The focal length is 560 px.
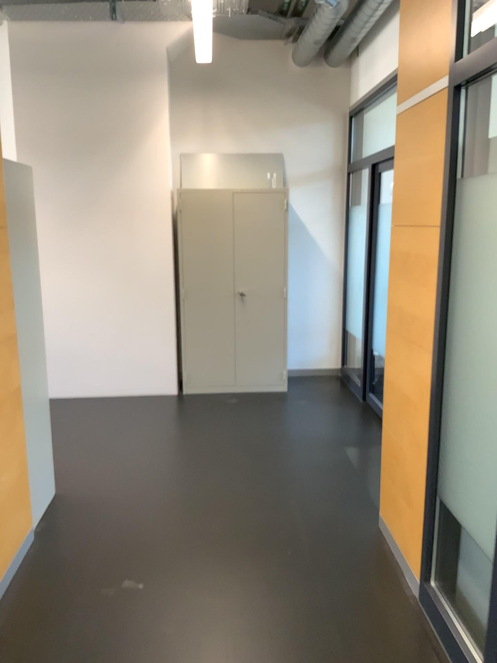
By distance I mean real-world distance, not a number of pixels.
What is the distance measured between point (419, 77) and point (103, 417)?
352 cm

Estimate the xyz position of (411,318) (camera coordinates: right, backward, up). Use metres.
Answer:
(0.71, -2.41, 0.02)

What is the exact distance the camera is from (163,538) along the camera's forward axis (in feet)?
9.32

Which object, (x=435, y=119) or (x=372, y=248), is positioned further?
(x=372, y=248)

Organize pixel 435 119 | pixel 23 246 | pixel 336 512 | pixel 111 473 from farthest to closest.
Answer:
pixel 111 473, pixel 336 512, pixel 23 246, pixel 435 119

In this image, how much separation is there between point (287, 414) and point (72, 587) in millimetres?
2581

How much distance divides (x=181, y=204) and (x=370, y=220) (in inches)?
65.9

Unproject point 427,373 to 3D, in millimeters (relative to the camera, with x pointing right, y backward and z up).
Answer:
(739, -2289, -200)

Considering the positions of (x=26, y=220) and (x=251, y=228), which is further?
(x=251, y=228)

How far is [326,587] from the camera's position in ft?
8.06

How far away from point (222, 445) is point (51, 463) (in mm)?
1173

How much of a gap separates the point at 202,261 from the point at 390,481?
2917mm

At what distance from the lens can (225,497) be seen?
3279mm

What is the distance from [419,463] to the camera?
235 centimetres

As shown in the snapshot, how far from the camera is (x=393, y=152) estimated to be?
7.83 ft

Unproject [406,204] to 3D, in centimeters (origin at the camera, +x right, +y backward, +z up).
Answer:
(68, -238, 51)

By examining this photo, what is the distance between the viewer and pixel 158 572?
8.41 feet

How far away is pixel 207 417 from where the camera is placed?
4668 mm

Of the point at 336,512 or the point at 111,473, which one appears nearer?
the point at 336,512

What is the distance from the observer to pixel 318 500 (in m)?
3.24

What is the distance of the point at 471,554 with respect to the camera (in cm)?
220

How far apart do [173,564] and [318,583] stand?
680 mm

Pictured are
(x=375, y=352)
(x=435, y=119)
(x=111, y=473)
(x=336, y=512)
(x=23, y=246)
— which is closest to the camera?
(x=435, y=119)
